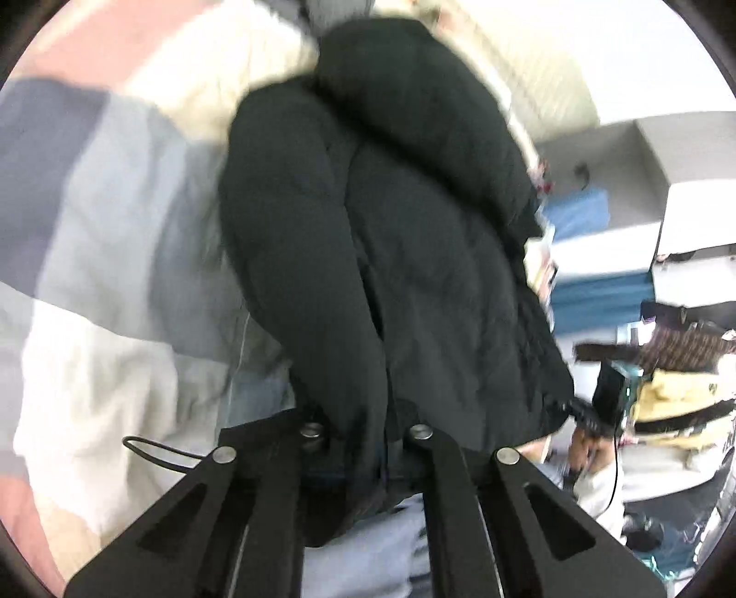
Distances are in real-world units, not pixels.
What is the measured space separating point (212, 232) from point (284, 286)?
0.321 ft

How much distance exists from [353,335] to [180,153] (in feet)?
0.592

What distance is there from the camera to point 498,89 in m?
0.719

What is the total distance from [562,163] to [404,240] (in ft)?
5.618

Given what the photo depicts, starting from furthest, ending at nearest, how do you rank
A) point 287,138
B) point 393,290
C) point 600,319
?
point 600,319 → point 393,290 → point 287,138

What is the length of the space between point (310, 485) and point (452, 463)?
40mm

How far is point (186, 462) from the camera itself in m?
0.140

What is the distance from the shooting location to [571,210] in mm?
1048

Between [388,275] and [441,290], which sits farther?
[441,290]

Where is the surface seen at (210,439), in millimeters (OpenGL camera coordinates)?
(-107, -94, -160)

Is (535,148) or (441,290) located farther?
(535,148)

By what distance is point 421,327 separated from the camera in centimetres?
21.6

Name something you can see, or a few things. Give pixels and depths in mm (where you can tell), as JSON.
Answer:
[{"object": "quilt", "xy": [106, 221]}, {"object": "black padded jacket", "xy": [391, 239], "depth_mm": 219}]

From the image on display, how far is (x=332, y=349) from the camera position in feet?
0.374

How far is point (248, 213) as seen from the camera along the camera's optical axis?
128 millimetres

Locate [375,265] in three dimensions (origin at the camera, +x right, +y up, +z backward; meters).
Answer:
(0.008, 0.028, -0.208)

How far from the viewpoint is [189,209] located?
15.9cm

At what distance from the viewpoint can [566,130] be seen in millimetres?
985
